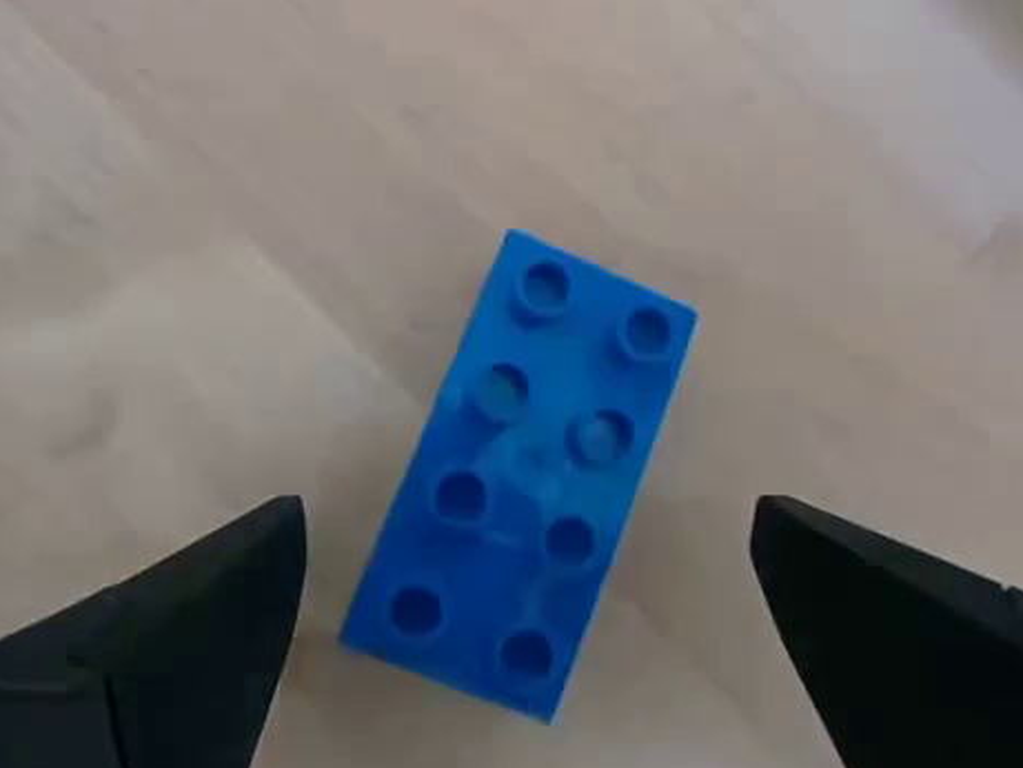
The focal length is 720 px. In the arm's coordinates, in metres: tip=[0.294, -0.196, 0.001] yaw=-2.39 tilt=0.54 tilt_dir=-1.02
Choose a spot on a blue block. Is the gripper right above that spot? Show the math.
Blue block: pixel (522, 478)
Where the gripper would land: (531, 523)
Error right in the picture ≈ -0.004 m
Error up in the picture ≈ 0.006 m
Picture right, in the arm's axes = (cos(yaw), sin(yaw)) = (cos(-2.39), sin(-2.39)) = (-0.731, -0.683)
Picture up, in the arm's axes = (-sin(yaw), cos(yaw)) = (0.683, -0.731)
Move = error right × picture right + error up × picture up = -0.004 × (-0.731, -0.683) + 0.006 × (0.683, -0.731) = (0.007, -0.002) m
Target = tip + move = (0.294, -0.196) + (0.007, -0.002) = (0.301, -0.198) m
Distance to move = √(0.007² + (-0.002)²) = 0.007 m
Lined up (within 0.02 m)? 0.007 < 0.02, so yes
